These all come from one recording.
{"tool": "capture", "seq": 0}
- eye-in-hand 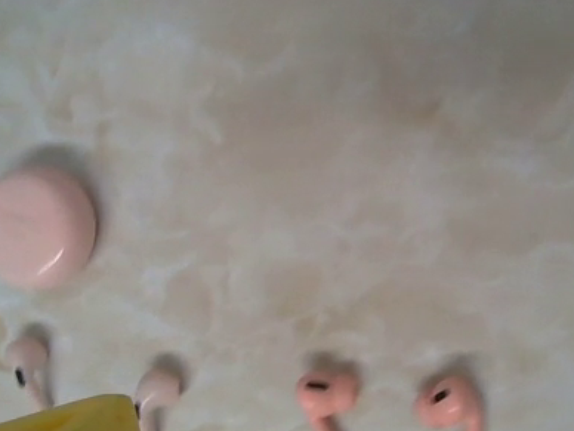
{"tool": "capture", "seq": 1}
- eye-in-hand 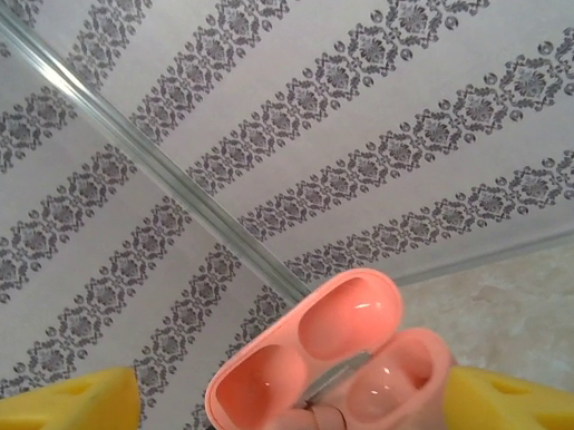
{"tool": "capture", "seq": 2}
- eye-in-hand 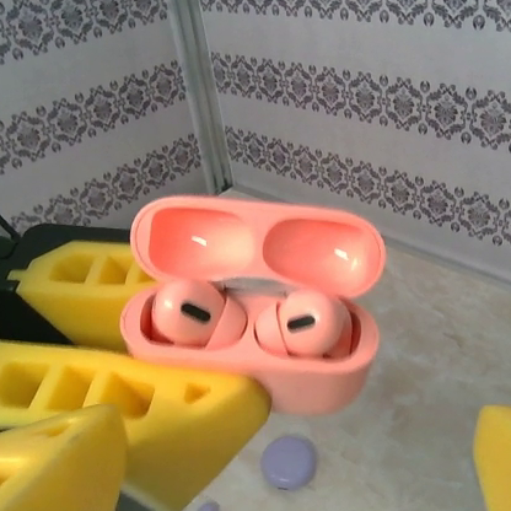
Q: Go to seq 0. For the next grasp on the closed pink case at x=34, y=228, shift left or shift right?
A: I'd say left.
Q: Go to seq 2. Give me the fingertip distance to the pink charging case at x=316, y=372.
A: Close to 0.7 in.
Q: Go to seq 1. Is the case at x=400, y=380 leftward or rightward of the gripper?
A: Right.
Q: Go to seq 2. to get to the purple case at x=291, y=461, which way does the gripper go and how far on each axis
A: The purple case at x=291, y=461 is 0.2 in left, 11.7 in down and 9.6 in forward.
